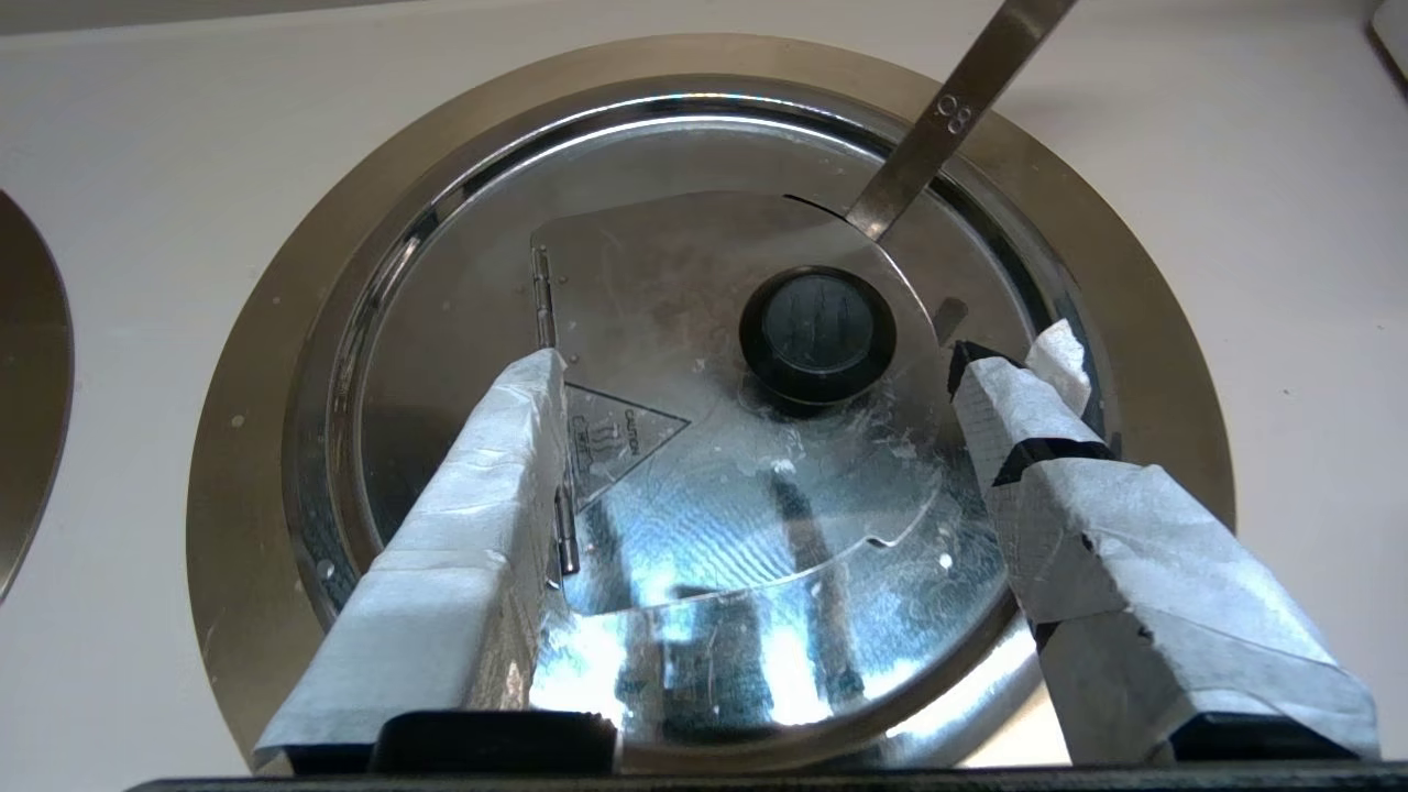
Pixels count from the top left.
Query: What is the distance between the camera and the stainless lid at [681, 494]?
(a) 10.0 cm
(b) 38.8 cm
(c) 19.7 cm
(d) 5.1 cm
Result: (c)
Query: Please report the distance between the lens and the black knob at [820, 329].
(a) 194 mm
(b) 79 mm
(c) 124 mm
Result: (a)
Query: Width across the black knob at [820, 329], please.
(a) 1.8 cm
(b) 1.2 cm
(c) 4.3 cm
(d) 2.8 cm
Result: (c)
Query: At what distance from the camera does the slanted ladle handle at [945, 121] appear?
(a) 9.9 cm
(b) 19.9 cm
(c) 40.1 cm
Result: (b)
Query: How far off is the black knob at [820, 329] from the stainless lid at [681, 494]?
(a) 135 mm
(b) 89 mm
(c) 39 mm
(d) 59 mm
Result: (d)
